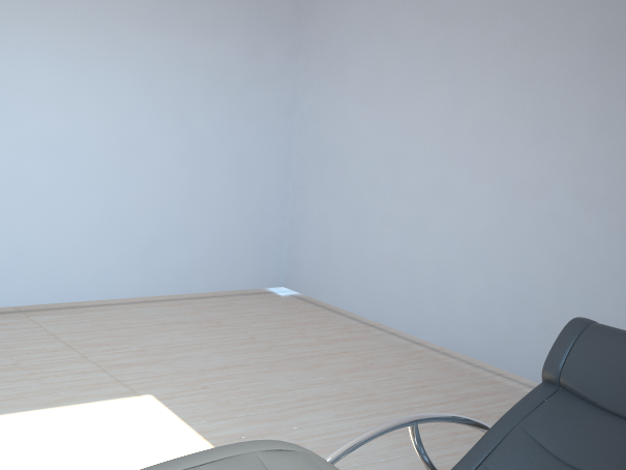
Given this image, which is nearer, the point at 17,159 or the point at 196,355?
the point at 196,355

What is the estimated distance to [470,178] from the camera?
6.11 meters

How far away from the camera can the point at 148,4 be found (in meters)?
6.61

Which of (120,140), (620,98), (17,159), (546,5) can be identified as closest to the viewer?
(620,98)

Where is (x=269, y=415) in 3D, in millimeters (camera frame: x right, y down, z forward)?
(-230, 948, 4828)

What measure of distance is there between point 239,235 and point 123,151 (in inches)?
49.9

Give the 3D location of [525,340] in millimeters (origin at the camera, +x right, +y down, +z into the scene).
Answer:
(1304, 648, 5800)

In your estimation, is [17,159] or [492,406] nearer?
[492,406]

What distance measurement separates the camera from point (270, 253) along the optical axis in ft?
25.2

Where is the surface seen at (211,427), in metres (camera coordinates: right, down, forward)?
(-0.51, 0.96, 4.59)

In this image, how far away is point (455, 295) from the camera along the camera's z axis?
625cm

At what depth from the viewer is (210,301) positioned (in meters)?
7.22

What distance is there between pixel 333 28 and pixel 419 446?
472 cm

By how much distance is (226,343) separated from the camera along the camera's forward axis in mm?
6102

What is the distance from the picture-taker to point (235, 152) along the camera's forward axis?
23.9 ft

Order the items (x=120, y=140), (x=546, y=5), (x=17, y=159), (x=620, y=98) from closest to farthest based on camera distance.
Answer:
(x=620, y=98)
(x=546, y=5)
(x=17, y=159)
(x=120, y=140)

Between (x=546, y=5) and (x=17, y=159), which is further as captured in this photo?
(x=17, y=159)

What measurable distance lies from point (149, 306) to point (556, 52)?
3402 mm

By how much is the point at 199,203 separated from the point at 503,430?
4.37 meters

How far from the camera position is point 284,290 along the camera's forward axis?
781 cm

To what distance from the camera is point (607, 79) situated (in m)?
5.28

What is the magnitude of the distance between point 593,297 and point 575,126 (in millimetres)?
992

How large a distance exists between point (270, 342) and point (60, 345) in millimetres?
1405
